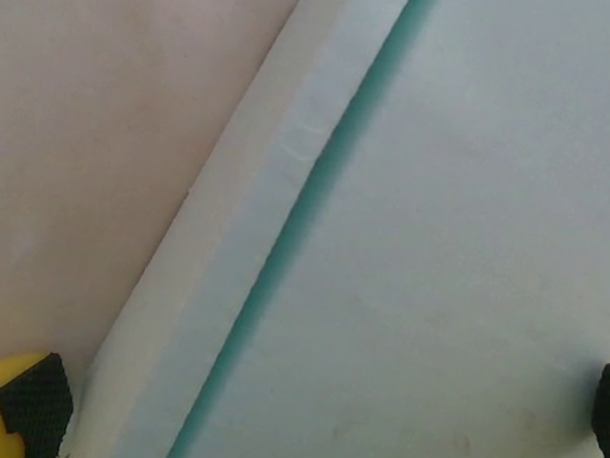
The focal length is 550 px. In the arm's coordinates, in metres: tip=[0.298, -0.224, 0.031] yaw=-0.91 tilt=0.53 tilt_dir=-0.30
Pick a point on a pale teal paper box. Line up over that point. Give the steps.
Pale teal paper box: pixel (487, 236)
Spot straight below the gripper: (330, 385)
Error right in the image: about 0.016 m
Error up in the image: about 0.028 m
Image right, in the arm's axes = (cos(yaw), sin(yaw)) = (cos(-0.91), sin(-0.91)) = (0.614, -0.790)
Image up, in the arm's axes = (-sin(yaw), cos(yaw)) = (0.790, 0.614)
Move = error right * image right + error up * image up = 0.016 * (0.614, -0.790) + 0.028 * (0.790, 0.614) = (0.032, 0.005) m
Target = tip + move = (0.298, -0.224) + (0.032, 0.005) = (0.330, -0.219) m
Length of the move = sqrt(0.032^2 + 0.005^2) = 0.032 m
Already lined up (within 0.02 m)? 0.032 >= 0.02, so no
